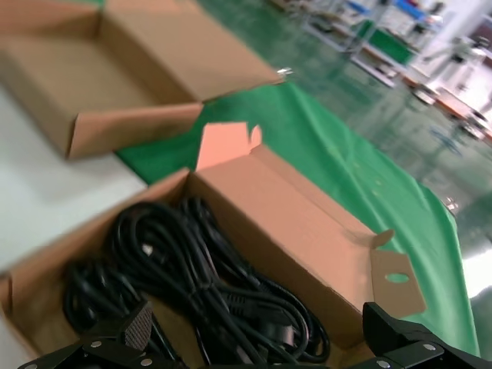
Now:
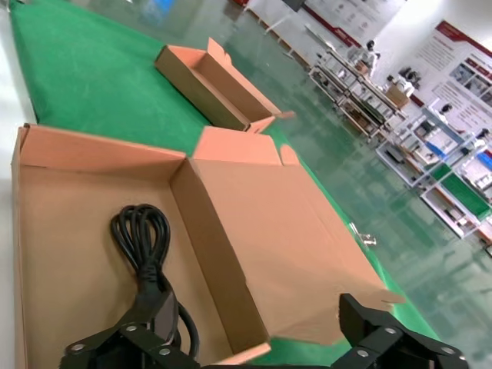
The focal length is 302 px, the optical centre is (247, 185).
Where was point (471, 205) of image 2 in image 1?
[396, 54]
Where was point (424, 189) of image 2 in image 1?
[354, 52]
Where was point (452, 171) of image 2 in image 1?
[376, 26]
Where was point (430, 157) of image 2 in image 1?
[355, 17]
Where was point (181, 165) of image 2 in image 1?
[98, 20]
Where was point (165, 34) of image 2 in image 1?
out of view
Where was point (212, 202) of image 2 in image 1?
[132, 38]
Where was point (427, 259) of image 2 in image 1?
[366, 113]
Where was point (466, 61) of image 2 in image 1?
out of view
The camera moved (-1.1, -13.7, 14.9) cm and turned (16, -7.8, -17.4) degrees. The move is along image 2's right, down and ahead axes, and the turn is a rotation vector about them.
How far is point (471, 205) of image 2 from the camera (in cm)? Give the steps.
In image 1: (396, 54)
Lens distortion: small
Corrected for the turn = (396, 54) rotated by (-16, 7.8, 17.4) degrees = (461, 194)
Shift in y = 194 − 205 = -11 px
Pixels from centre = 194 − 185 = 9 px
Depth = (focal length × move down − pixels from centre × move ahead) ÷ shift = (302 × (-13.7) − 9 × 14.9) ÷ (-11) = (-4137.4 − 134.1) ÷ (-11) = -4271.5 ÷ (-11) = 388.3 cm
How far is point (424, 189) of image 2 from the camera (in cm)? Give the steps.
In image 1: (354, 52)
Lens distortion: small
Corrected for the turn = (354, 52) rotated by (-16, 7.8, 17.4) degrees = (417, 180)
Shift in y = 180 − 189 = -9 px, too small to triangulate
Depth ≈ 443.7 cm
